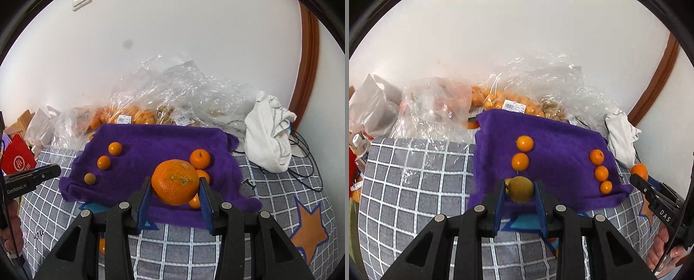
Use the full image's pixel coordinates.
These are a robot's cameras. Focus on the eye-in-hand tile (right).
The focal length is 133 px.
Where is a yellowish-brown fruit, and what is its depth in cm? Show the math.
Position in the image: (521, 189)
Opposite edges: (518, 176), (521, 203)
Span in the image = sqrt((521 - 518)**2 + (203 - 176)**2) = 27 px
Real span ~ 2.5 cm
Distance = focal length * real span / span in the image = 133 * 2.5 / 27 = 12.3 cm
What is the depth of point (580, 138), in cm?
35.3
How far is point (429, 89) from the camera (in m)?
0.217
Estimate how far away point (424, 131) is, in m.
0.216
